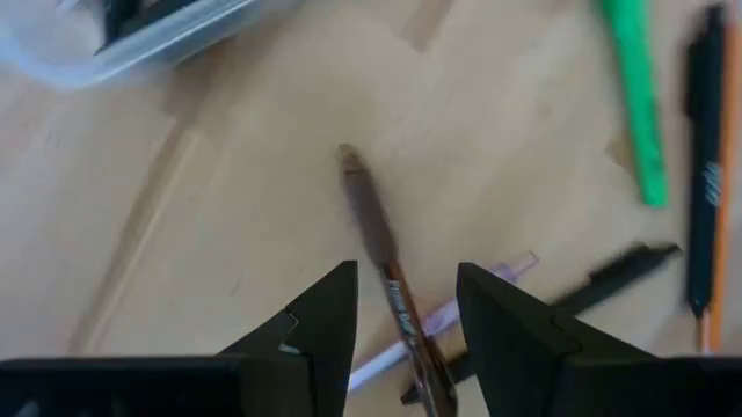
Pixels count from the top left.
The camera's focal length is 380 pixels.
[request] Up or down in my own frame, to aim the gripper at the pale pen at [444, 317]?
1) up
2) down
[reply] 2)
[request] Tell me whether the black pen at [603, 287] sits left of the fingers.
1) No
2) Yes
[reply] 1)
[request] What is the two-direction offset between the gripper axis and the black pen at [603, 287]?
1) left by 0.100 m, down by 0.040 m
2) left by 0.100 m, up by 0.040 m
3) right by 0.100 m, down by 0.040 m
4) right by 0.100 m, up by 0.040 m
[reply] 3)
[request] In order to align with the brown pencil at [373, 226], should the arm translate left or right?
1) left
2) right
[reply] 1)
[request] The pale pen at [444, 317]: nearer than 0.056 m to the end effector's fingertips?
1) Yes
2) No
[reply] 2)
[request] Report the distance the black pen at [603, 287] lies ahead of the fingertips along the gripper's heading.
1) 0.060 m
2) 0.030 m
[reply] 1)
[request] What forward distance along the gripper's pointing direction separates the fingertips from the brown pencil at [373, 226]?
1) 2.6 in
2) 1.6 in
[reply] 2)
